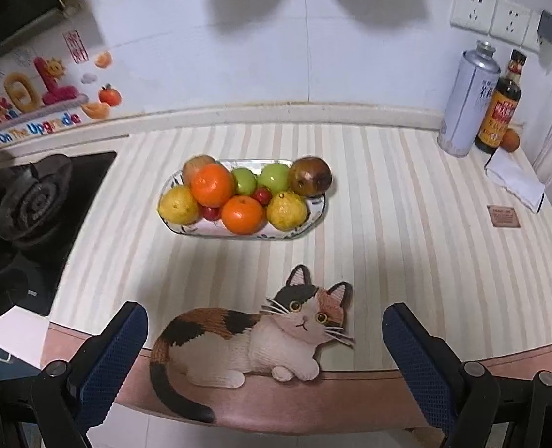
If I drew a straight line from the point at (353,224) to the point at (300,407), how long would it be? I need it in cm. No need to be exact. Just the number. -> 28
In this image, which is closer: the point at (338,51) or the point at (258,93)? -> point at (338,51)
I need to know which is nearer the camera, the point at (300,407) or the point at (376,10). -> point at (300,407)
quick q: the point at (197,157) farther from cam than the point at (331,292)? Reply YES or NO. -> YES
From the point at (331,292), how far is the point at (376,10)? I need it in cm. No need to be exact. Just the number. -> 47
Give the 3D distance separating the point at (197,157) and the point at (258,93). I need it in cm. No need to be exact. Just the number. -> 21
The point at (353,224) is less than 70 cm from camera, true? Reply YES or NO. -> YES
